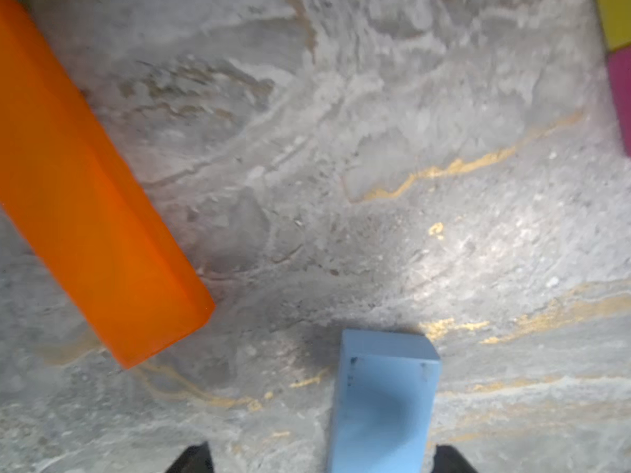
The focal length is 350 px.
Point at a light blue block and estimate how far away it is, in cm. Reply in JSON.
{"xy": [388, 373], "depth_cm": 9.9}
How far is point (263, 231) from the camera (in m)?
0.102
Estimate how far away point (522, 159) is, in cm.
9.6
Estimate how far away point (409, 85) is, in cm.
9.1
